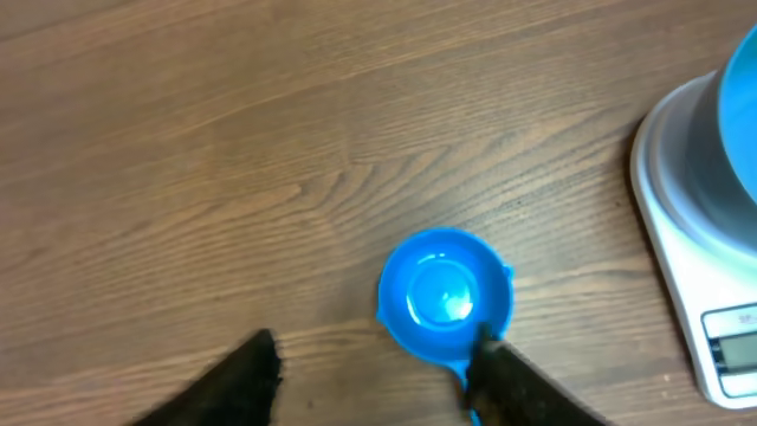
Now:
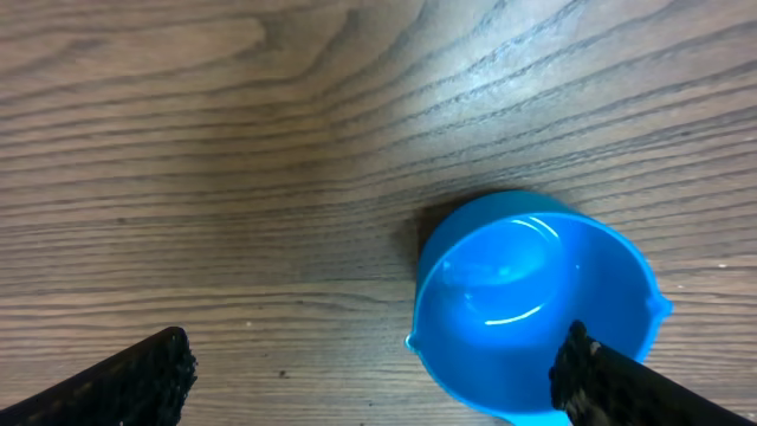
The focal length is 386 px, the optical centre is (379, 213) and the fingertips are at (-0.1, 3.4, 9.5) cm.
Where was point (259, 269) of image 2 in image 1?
[296, 319]
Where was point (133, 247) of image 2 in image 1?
[221, 315]
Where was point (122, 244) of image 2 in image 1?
[215, 314]
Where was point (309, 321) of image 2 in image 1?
[327, 355]
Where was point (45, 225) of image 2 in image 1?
[172, 308]
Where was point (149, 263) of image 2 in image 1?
[229, 325]
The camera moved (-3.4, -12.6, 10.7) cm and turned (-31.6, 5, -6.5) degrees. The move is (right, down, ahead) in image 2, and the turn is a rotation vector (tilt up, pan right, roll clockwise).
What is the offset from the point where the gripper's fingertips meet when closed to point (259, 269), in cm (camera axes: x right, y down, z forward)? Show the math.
In image 1: (296, 319)
Lens distortion: small
Corrected for the turn = (296, 319) rotated by (31.6, -5, 6.5) degrees = (259, 88)
Disparity in y = 88 - 269 = -181 px
Pixels from centre = 88 - 213 = -125 px
Depth = (focal length * move down - pixels from centre * move ahead) / disparity = (386 * (-12.6) - (-125) * 10.7) / (-181) = (-4863.6 - (-1337.5)) / (-181) = -3526.1 / (-181) = 19.5 cm
Right of the camera = (x - centre x) * depth / focal length = (259 - 379) * 19.5 / 386 = -6.1 cm
Down from the camera = (y - centre y) * depth / focal length = (269 - 213) * 19.5 / 386 = 2.8 cm
Offset = (right, down, depth) - fingertips = (-6.1, 2.8, 19.5) - (-0.1, 3.4, 9.5) = (-6.0, -0.6, 10.0) cm
Between the fingers? no
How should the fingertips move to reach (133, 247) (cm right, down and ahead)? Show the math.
In image 1: (221, 315)
Lens distortion: small
Corrected for the turn = (221, 315) rotated by (31.6, -5, 6.5) degrees = (177, 74)
Disparity in y = 74 - 247 = -173 px
Pixels from centre = 74 - 213 = -139 px
Depth = (focal length * move down - pixels from centre * move ahead) / disparity = (386 * (-12.6) - (-139) * 10.7) / (-173) = (-4863.6 - (-1487.3)) / (-173) = -3376.3 / (-173) = 19.5 cm
Right of the camera ~ -12.6 cm
Down from the camera ~ 1.7 cm
Offset = (right, down, depth) - fingertips = (-12.6, 1.7, 19.5) - (-0.1, 3.4, 9.5) = (-12.5, -1.7, 10.0) cm
Between the fingers? no
